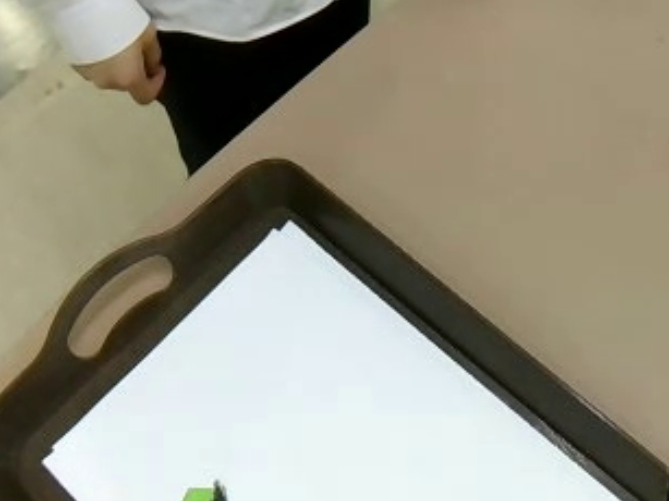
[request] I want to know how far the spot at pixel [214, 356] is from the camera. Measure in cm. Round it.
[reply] 48 cm.
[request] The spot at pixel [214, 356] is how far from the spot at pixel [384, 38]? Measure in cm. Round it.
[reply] 27 cm.
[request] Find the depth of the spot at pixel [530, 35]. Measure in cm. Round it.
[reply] 57 cm.
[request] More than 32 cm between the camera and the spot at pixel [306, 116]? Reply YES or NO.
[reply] YES.
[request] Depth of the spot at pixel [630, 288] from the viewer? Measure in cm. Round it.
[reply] 48 cm.
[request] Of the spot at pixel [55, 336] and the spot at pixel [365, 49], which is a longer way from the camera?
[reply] The spot at pixel [365, 49].
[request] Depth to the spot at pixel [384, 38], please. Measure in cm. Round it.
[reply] 58 cm.
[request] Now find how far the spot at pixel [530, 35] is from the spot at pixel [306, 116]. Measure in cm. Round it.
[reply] 18 cm.
